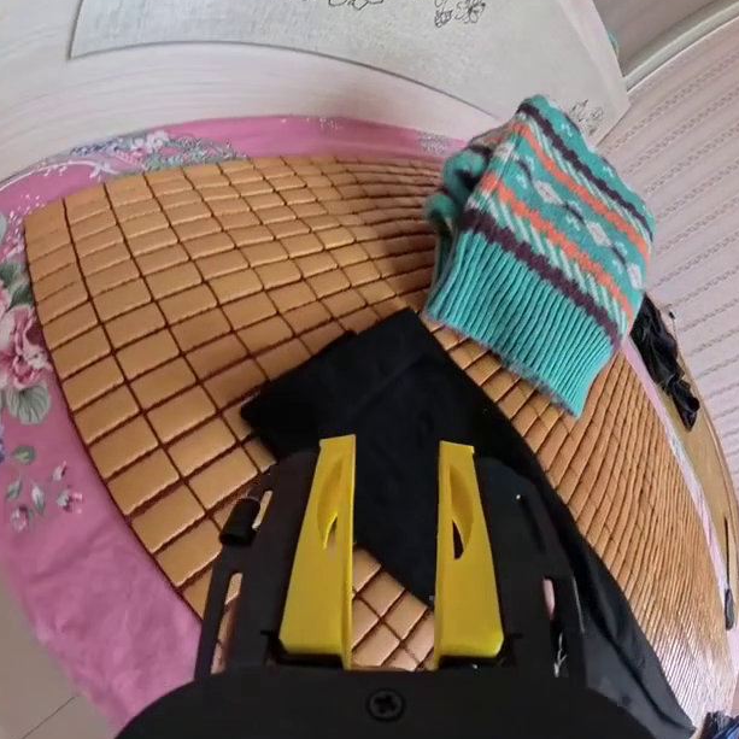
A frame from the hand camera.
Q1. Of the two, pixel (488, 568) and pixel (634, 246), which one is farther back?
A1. pixel (634, 246)

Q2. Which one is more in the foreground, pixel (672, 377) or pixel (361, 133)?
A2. pixel (361, 133)

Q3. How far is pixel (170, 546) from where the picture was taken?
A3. 14 centimeters

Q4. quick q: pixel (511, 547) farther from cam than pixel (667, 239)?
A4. no

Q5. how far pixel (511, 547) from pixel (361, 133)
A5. 59 centimeters

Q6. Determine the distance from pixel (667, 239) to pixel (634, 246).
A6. 119 centimeters

